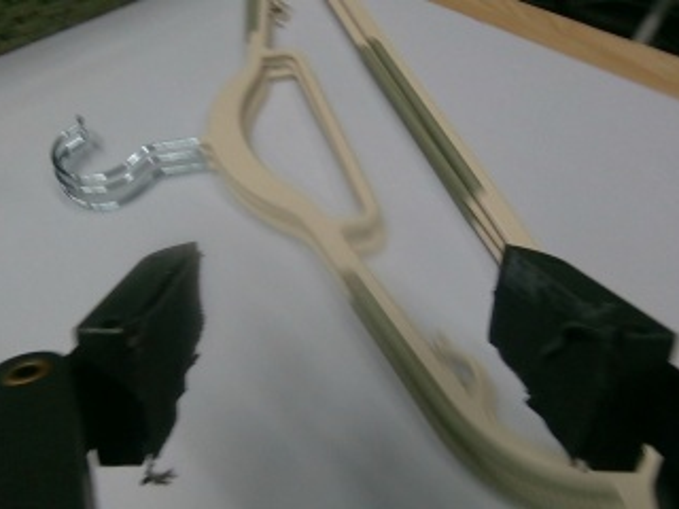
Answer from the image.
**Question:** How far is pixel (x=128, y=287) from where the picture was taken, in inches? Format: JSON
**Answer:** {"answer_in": 3.0}

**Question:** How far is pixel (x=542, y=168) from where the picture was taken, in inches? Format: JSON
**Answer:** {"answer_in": 10.5}

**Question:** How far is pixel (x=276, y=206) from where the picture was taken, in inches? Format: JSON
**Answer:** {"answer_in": 8.9}

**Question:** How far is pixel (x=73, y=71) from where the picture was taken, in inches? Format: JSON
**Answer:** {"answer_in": 11.5}

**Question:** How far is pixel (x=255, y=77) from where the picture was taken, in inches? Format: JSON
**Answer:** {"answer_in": 11.6}

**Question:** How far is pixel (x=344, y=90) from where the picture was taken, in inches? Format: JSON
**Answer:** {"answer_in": 11.7}

